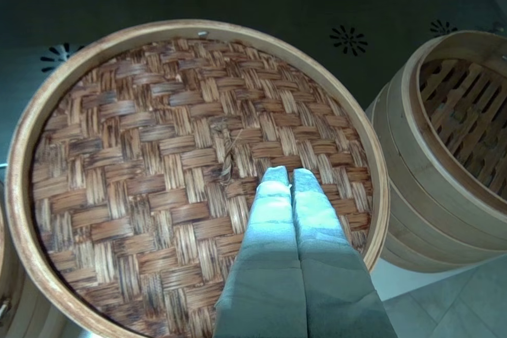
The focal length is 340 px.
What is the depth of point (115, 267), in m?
0.206
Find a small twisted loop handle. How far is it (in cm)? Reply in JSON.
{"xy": [226, 156], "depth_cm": 23.3}
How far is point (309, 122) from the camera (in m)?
0.272
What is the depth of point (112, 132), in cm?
23.4
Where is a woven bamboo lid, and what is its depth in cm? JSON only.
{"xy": [197, 175], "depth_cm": 23.0}
